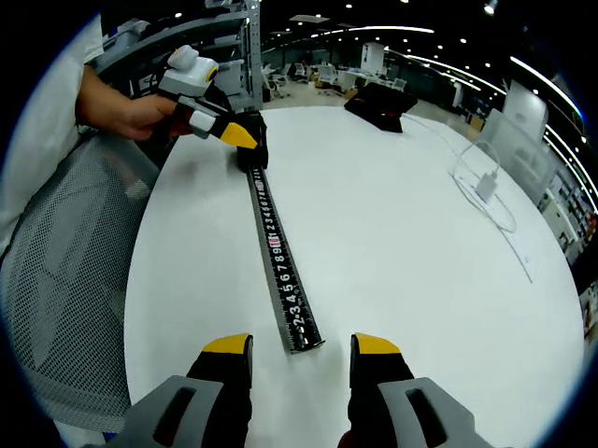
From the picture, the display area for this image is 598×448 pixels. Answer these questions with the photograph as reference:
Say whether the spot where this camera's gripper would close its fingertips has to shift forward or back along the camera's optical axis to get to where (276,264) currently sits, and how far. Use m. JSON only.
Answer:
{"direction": "forward", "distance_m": 0.048}

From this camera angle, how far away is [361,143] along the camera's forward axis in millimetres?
365

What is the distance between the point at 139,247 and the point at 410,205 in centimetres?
37.0

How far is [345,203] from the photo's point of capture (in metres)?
0.242

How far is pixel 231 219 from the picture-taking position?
220mm

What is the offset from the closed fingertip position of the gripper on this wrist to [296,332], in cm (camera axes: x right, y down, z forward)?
(-0.7, 0.7, 0.7)

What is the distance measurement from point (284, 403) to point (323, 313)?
8.4cm

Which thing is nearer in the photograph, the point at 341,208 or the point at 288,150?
the point at 341,208

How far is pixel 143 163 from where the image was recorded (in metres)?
0.273

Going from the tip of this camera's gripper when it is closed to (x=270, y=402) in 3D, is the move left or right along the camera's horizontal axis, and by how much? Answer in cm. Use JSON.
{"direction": "left", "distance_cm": 2.7}

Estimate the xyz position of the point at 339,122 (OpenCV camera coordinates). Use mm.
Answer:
(99, -298, 442)

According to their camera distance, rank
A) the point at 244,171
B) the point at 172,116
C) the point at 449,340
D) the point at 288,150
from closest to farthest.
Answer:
the point at 449,340 < the point at 172,116 < the point at 244,171 < the point at 288,150

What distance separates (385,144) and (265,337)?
428 millimetres

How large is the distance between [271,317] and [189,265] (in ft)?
0.336

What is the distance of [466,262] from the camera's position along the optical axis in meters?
0.190

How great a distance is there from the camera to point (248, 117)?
239 millimetres

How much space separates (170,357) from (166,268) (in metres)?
0.095

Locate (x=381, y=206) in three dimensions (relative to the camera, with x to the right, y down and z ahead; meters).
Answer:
(0.105, -0.041, 0.242)

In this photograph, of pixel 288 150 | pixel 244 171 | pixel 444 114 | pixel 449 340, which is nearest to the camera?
pixel 449 340

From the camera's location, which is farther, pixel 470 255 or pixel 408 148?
pixel 408 148

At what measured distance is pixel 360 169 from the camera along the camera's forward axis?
0.297m

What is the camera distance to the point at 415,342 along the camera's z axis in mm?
138

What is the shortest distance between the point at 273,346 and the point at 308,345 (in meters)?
0.031

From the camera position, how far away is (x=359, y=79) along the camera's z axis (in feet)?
10.112

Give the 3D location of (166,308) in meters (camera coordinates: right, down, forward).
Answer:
(-0.129, 0.067, 0.149)

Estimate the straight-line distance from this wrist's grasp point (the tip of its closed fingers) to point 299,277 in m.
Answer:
0.049

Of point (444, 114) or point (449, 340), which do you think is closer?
point (449, 340)
